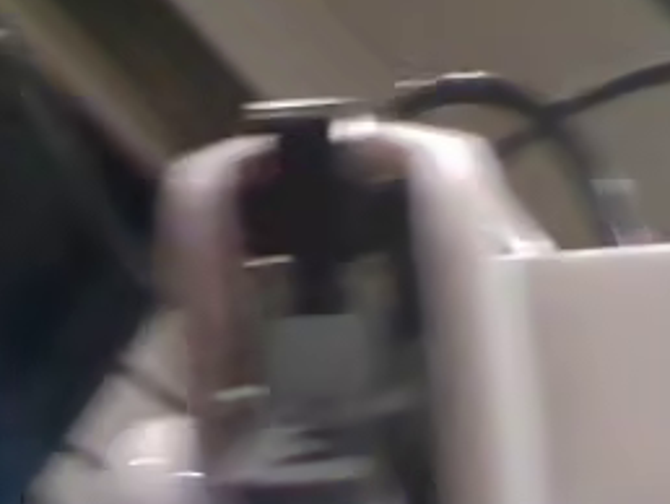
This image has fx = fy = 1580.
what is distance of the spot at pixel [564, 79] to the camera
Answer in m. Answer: 2.22 m.
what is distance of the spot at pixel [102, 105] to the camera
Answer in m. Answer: 2.32 m.
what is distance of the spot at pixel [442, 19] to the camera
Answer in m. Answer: 2.25 m.
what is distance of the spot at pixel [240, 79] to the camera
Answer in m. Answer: 2.22 m.
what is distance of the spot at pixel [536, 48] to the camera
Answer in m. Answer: 2.20 m.
